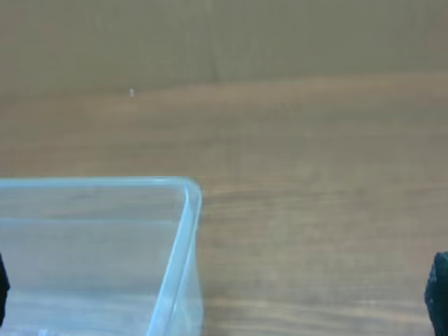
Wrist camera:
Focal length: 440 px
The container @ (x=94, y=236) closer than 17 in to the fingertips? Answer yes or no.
Yes.
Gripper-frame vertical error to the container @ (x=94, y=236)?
Down 5.3 in.
